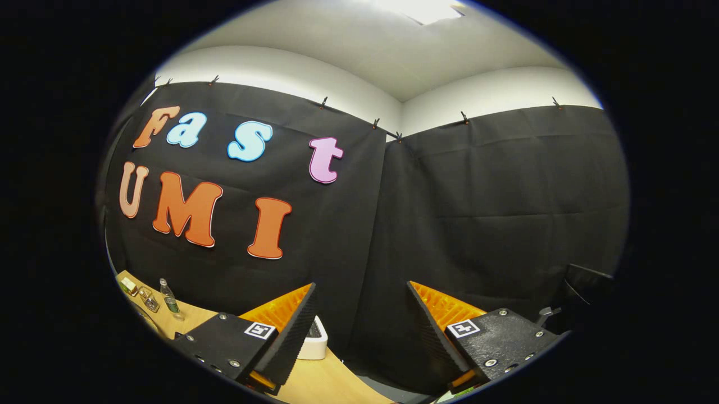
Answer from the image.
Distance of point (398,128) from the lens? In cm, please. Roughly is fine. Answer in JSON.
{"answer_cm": 218}
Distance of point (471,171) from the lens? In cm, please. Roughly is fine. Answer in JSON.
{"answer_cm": 73}
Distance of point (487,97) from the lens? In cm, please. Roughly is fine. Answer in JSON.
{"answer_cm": 111}
